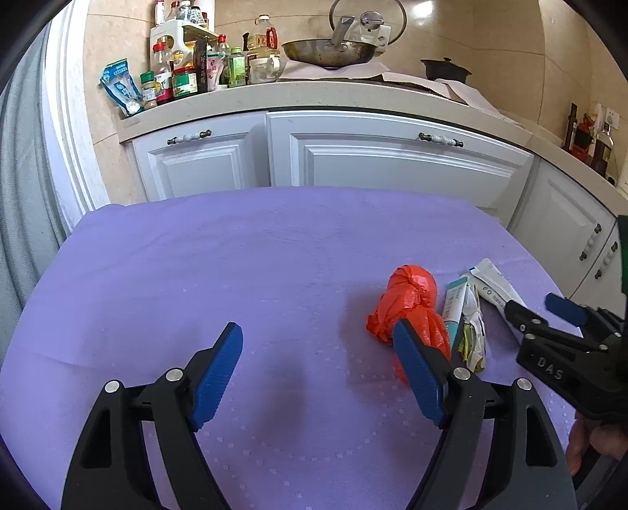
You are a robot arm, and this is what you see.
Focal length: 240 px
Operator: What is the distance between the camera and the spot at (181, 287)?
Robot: 20.5 centimetres
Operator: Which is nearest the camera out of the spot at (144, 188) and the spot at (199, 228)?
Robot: the spot at (199, 228)
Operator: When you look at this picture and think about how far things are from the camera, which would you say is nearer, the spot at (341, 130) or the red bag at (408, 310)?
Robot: the red bag at (408, 310)
